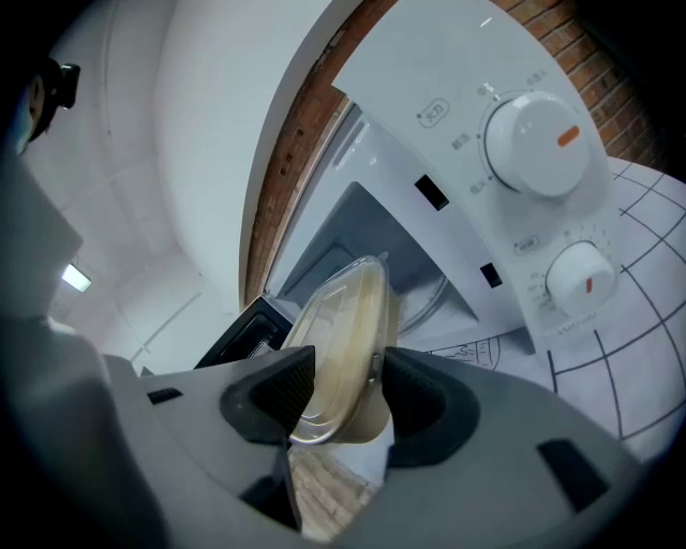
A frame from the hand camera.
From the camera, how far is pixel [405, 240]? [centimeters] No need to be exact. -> The camera is 40 centimeters from pixel [405, 240].
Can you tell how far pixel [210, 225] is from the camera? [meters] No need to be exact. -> Estimated at 0.97 meters.
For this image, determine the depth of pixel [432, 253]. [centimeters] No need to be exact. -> About 12 centimeters from the camera.
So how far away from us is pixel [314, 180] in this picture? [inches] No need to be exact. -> That's 5 inches.
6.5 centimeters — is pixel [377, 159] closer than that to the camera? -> No
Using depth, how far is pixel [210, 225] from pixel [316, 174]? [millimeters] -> Looks like 1316 millimeters.
